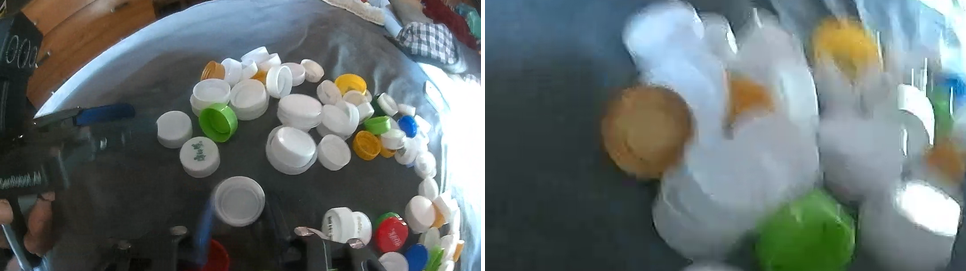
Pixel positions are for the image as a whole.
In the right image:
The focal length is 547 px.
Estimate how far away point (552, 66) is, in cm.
19.6
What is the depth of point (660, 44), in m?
0.208
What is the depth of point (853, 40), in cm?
28.0
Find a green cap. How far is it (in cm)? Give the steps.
Pixel: (803, 240)
Opposite edges: (758, 268), (853, 220)
Size in pixels = √((853 - 758)² + (268 - 220)²) = 106 px
Physical size ≈ 3.3 cm
Distance = focal length · physical size / size in pixels = 547 · 3.3 / 106 = 17.0 cm
